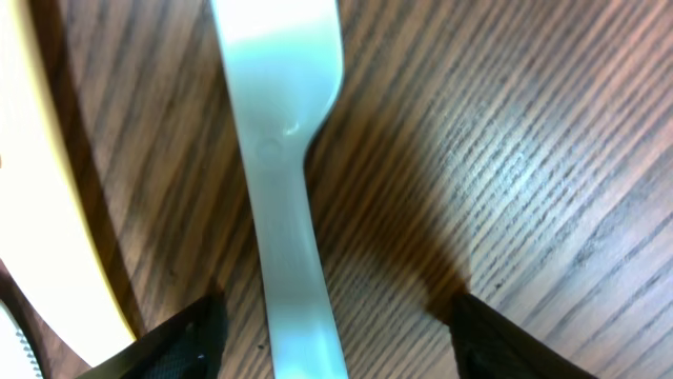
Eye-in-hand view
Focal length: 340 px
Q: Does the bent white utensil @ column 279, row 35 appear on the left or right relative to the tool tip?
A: left
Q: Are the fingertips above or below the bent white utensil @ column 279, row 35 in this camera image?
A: below
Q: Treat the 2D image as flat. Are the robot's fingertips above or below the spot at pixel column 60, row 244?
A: below
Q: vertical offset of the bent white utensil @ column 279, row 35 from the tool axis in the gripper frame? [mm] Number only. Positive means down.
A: -71
